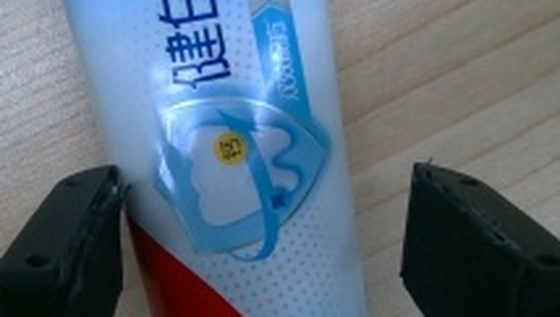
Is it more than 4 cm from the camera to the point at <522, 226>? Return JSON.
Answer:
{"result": true}
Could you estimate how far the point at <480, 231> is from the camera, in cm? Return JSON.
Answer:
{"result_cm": 8.1}
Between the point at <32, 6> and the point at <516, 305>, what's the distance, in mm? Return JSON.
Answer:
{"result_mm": 101}
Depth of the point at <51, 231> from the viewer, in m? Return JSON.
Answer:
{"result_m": 0.071}
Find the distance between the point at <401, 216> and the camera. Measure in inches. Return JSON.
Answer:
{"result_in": 5.1}
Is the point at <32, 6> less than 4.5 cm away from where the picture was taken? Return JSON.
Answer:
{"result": false}
